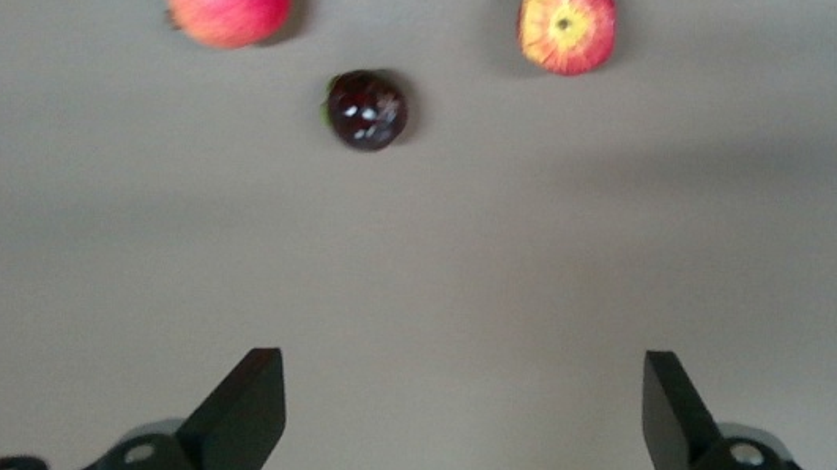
**Question:** Which vertical line of a 3x3 composition grid lies farther from the apple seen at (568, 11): right or left?
**Answer:** left

**Question:** Does dragging the apple rightward take it away from the middle of the image?
**Answer:** yes

**Question:** With y measured upward from the image's bottom edge, which of the small dark fruit seen at (364, 106) or the apple comes first when sorting by y ascending?
**Answer:** the small dark fruit

